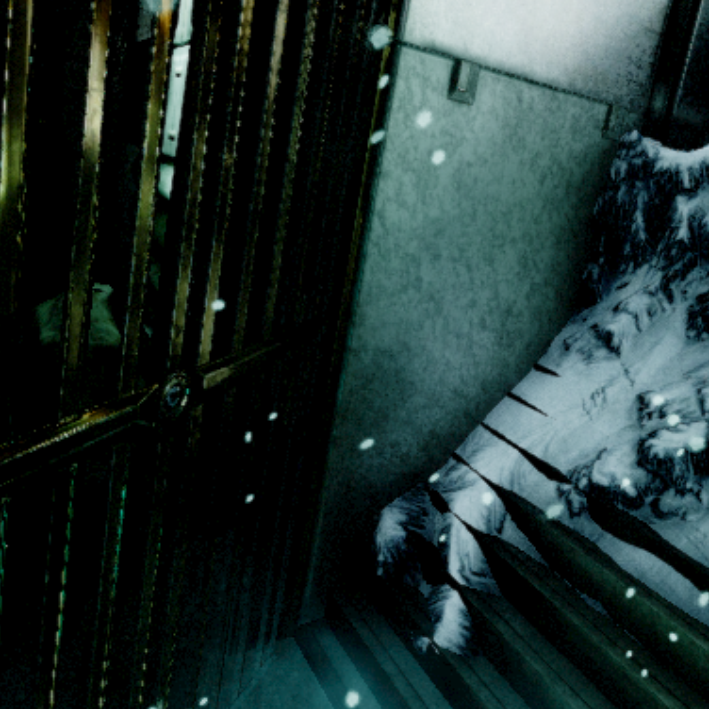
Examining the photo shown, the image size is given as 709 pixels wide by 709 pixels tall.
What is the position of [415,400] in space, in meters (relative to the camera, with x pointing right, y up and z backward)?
(0.28, -0.19, -2.84)

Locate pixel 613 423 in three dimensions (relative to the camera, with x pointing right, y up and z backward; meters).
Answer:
(1.14, -0.28, -2.72)

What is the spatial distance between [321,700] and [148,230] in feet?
7.16

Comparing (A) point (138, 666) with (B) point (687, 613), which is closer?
(A) point (138, 666)

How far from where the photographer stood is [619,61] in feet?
8.99

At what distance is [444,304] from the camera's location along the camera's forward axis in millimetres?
2720

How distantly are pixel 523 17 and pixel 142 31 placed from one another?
3316 mm

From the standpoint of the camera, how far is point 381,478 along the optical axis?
290 centimetres

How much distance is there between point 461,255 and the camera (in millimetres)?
2666

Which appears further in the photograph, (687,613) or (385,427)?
(385,427)

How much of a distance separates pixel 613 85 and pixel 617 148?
12.5 inches

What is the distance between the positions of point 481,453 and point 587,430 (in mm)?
507

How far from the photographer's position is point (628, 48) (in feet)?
9.00

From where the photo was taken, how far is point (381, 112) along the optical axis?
7.22 feet

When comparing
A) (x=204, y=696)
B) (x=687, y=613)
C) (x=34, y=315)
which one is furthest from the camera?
(x=34, y=315)

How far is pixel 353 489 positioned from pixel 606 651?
3.70 feet

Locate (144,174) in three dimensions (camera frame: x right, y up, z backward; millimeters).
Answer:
(-430, 372, -1193)

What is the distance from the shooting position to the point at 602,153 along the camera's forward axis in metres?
2.91

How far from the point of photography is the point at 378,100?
217 cm

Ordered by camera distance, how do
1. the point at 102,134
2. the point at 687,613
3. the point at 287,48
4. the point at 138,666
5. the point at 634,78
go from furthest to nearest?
1. the point at 634,78
2. the point at 687,613
3. the point at 287,48
4. the point at 138,666
5. the point at 102,134

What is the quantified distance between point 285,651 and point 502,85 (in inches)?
104

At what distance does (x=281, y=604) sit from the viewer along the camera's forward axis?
2.85 meters

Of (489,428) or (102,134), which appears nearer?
(102,134)
